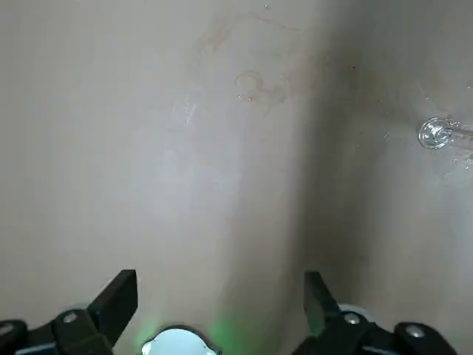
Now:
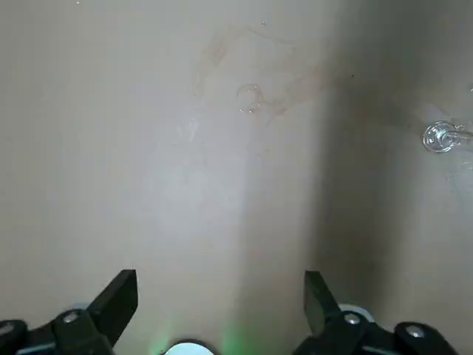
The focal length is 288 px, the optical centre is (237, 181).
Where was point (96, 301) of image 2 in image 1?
on the gripper
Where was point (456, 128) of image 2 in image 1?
[451, 125]
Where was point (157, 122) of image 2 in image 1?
[152, 105]
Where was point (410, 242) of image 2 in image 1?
[399, 236]
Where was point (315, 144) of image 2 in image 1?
[313, 135]
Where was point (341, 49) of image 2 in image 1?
[343, 40]
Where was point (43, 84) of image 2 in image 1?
[31, 60]
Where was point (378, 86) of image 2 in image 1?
[378, 79]
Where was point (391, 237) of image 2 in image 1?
[381, 230]
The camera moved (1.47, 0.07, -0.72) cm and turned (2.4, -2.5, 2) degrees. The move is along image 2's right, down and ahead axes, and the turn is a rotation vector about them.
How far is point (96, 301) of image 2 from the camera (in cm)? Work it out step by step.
Match in image 1: it moves with the camera, so can't triangulate
Depth by eye ≈ 10.7 cm
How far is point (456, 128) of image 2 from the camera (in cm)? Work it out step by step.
Match in image 1: (451, 125)
Lens distortion: small
With the camera's turn undone = (451, 125) rotated by (-2.4, 2.5, -2) degrees = (467, 128)
Disparity in x = 467 − 456 = 11 px
Pixels from centre = 467 − 237 = 230 px
Depth = (focal length × move right − pixels from centre × move ahead) / disparity = (288 × 1.47 − 230 × (-0.72)) / 11 = (423.36 − (-165.6)) / 11 = 588.96 / 11 = 53.5 cm
